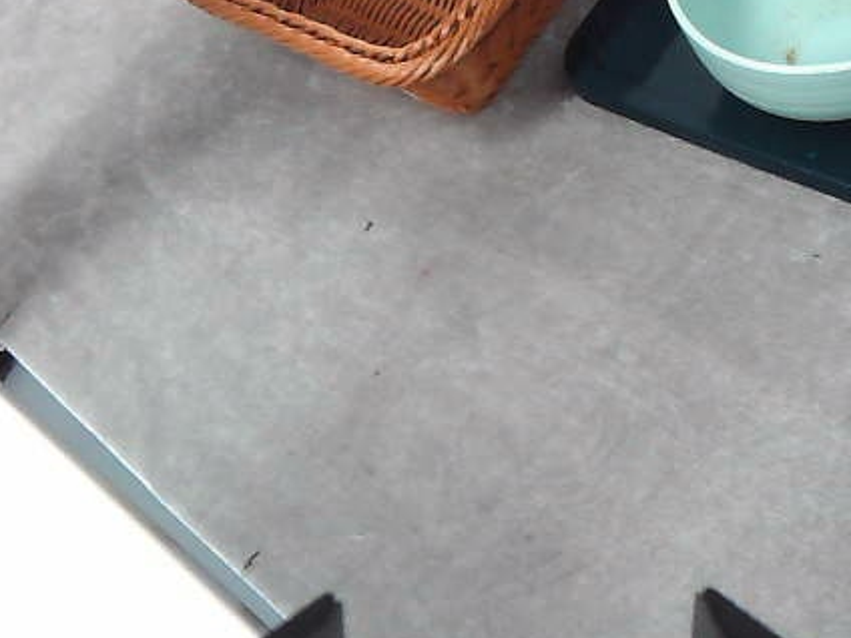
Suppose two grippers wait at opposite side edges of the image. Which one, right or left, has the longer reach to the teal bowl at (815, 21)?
left
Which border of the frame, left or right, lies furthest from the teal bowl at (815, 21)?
left
